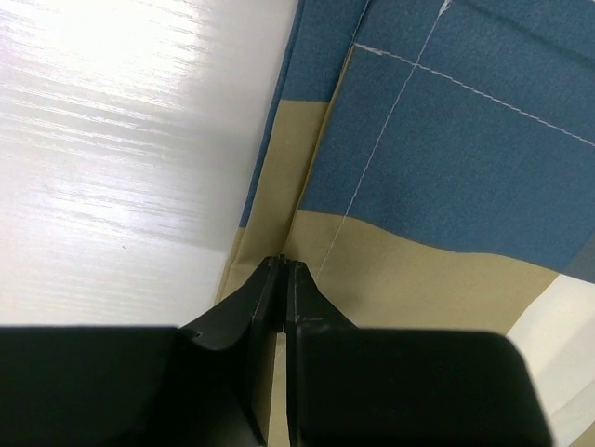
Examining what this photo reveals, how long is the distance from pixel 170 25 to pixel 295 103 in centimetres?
4.3

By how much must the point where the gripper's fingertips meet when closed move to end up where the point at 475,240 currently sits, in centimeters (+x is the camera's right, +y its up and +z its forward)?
(8.4, 1.1, 1.0)

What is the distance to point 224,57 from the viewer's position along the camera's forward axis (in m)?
0.11

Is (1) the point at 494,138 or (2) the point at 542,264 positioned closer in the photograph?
(1) the point at 494,138

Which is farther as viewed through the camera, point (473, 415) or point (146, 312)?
point (146, 312)

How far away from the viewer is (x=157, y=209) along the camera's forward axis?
0.13m

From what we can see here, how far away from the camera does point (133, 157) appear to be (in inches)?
4.86

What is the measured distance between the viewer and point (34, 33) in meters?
0.10

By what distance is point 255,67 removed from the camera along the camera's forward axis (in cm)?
11.4

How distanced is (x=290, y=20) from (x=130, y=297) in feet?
0.40

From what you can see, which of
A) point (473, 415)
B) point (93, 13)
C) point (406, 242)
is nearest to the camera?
point (473, 415)

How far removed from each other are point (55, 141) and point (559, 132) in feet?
0.59

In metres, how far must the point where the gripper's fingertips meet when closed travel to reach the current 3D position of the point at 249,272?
0.01

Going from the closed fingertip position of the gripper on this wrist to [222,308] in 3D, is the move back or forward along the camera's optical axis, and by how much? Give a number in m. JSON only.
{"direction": "back", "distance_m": 0.058}

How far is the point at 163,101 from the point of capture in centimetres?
11.6

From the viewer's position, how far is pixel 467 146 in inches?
5.35

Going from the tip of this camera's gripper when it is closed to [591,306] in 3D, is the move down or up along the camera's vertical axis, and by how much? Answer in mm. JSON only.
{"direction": "down", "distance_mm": 27}

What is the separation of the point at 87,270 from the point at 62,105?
0.210 ft

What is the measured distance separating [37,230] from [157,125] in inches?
2.42

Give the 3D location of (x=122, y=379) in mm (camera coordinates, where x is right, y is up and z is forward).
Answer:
(-15, -13, 31)

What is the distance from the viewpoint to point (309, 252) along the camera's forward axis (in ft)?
0.49

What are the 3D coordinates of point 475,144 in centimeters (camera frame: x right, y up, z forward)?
(6.7, 3.1, 13.6)

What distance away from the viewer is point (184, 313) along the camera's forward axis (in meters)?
0.16

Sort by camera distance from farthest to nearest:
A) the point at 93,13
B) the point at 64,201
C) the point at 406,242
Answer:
the point at 406,242
the point at 64,201
the point at 93,13

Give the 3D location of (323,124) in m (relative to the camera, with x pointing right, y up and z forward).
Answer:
(0.009, 0.035, 0.125)

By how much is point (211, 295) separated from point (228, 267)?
17 mm

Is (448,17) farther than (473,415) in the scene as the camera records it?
Yes
